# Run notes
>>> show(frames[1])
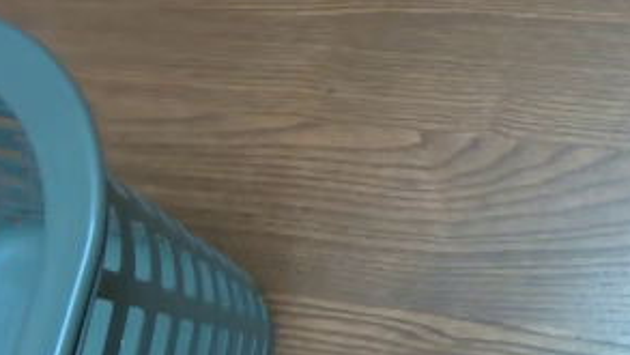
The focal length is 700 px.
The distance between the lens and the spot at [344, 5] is 52.8cm.
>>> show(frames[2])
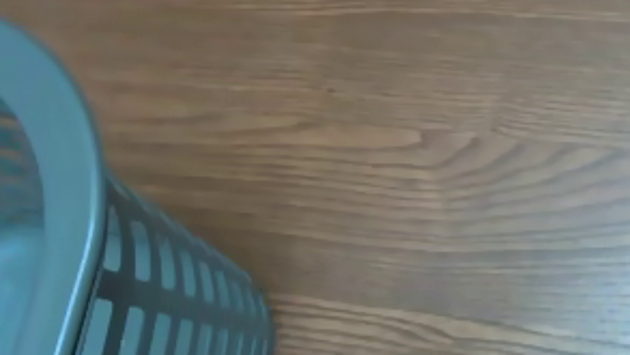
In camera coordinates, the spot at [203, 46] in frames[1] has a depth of 55.6cm.
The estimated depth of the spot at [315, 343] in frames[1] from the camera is 46.3cm.
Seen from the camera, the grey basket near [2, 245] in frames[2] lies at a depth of 53.6cm.
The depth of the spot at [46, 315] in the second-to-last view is 20.3cm.
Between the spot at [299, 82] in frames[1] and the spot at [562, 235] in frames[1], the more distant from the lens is the spot at [299, 82] in frames[1].
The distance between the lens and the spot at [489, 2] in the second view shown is 49.2cm.
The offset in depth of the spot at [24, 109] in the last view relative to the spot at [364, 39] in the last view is -29.2cm.
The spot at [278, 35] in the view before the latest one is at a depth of 53.8cm.
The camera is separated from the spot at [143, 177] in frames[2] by 54.1cm.
